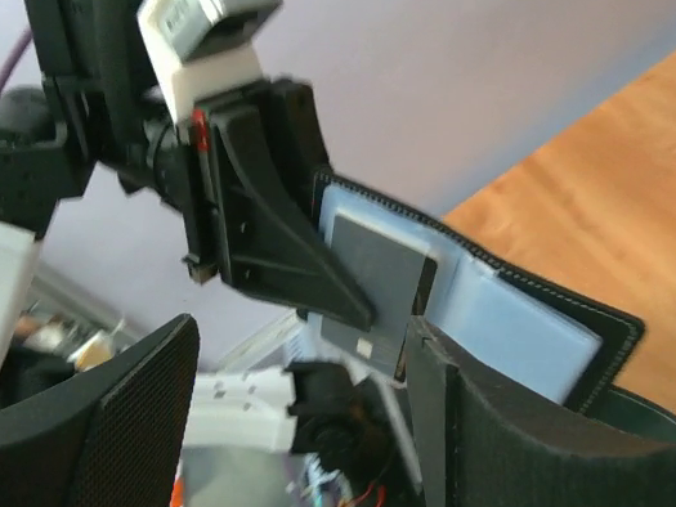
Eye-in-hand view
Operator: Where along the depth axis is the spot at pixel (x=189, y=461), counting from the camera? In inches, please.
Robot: 30.5 in
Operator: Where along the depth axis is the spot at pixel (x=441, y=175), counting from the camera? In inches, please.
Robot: 30.3 in
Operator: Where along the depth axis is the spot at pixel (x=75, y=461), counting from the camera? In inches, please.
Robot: 2.9 in
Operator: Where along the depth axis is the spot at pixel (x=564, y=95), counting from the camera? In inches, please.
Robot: 29.0 in
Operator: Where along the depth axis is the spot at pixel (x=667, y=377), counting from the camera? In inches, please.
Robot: 18.4 in
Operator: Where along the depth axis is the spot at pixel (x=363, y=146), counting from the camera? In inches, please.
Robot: 28.5 in
